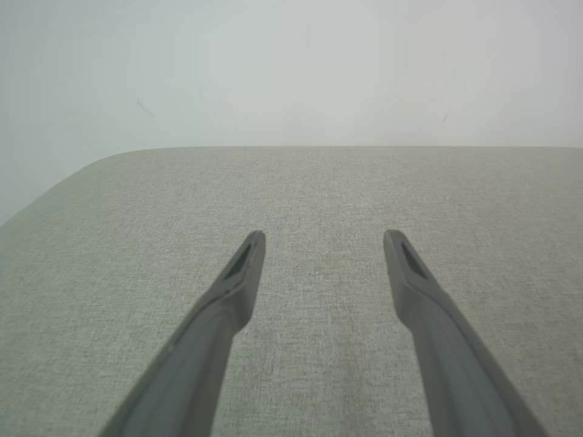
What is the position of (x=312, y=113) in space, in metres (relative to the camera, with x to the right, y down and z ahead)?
(0.044, -0.208, 0.591)

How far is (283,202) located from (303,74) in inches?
14.34

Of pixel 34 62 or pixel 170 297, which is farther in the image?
pixel 34 62

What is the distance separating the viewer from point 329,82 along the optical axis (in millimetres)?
558

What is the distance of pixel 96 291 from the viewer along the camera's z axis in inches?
8.82

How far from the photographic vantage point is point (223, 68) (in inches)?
22.21

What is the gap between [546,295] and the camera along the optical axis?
0.183 m

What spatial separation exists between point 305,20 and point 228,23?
133 millimetres

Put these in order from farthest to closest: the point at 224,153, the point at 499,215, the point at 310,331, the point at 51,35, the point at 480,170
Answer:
the point at 51,35
the point at 224,153
the point at 480,170
the point at 499,215
the point at 310,331

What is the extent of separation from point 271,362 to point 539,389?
15.1cm

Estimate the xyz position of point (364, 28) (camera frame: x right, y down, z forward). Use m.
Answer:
(0.126, -0.329, 0.505)

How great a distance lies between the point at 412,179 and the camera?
0.321 meters

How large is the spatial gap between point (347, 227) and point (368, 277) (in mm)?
58

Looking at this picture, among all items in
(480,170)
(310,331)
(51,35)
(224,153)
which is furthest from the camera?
(51,35)

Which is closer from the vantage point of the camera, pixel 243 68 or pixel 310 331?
pixel 310 331

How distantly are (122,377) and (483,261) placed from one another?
0.255 meters

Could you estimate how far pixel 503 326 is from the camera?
0.557 ft

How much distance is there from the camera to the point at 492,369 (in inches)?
2.14

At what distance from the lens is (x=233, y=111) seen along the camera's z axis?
60.3cm

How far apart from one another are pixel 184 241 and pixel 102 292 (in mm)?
69

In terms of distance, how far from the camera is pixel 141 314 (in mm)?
203

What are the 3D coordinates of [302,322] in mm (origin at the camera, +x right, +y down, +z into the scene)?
(7, 67, 185)

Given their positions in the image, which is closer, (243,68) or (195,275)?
(195,275)
